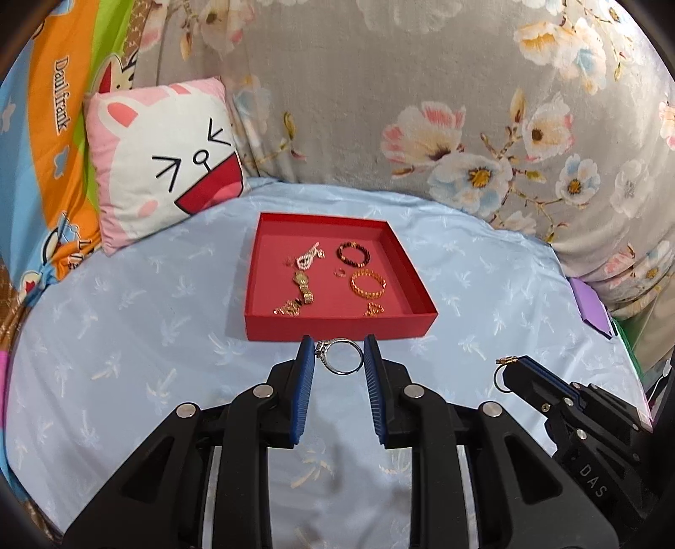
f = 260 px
the pink-and-white cartoon cat cushion at column 165, row 165 observed depth - 37.3cm
further back: the shallow square red cardboard tray at column 338, row 327 or the grey floral quilt at column 422, row 106 - The grey floral quilt
the gold-coloured wristwatch at column 303, row 285 camera depth - 37.9cm
how much farther the spot at column 530, row 240 is than the spot at column 290, row 253 - 18.0cm
closer to viewer the spot at column 180, row 222 vs the spot at column 146, row 179 - The spot at column 146, row 179
measured distance the grey floral quilt at column 422, row 106 to the spot at column 290, row 253 - 41.4cm
distance camera to the spot at column 334, row 103 - 47.7cm
